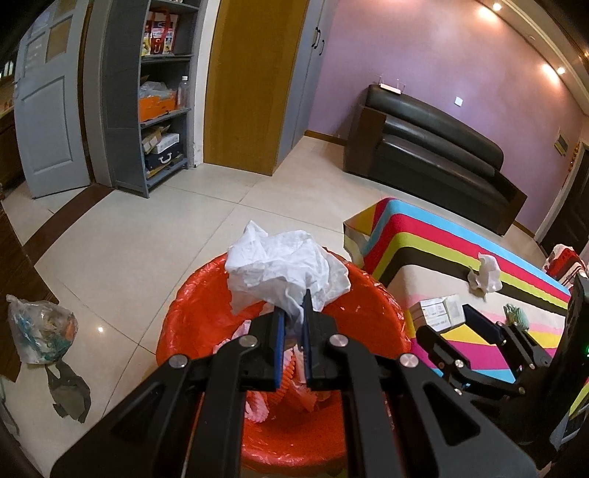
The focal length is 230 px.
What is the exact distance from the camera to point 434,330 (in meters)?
0.147

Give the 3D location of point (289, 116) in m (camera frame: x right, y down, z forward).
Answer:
(-0.028, -0.771, 1.234)

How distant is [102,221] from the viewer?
819 mm

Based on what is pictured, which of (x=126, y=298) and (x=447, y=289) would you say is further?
(x=126, y=298)

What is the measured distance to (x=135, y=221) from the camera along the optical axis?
2.841ft

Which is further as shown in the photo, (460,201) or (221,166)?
(460,201)

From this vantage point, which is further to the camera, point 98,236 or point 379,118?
point 379,118

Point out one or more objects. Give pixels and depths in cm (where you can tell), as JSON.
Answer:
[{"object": "red bin", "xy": [206, 305], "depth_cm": 25.6}, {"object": "dark scrap", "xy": [70, 393]}, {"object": "crumpled white plastic bag", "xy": [284, 272], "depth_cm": 12.4}]

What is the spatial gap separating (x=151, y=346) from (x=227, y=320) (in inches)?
16.22

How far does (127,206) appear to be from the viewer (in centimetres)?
92.7

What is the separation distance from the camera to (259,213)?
1074 millimetres

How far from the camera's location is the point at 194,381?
2.42 inches

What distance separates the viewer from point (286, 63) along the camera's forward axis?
3.006ft

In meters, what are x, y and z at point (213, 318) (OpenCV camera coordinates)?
(-0.110, 0.105, 0.285)

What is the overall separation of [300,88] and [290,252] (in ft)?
4.852

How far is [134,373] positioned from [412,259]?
72.7 cm

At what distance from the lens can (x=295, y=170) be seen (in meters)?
1.522

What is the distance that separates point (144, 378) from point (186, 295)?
487mm
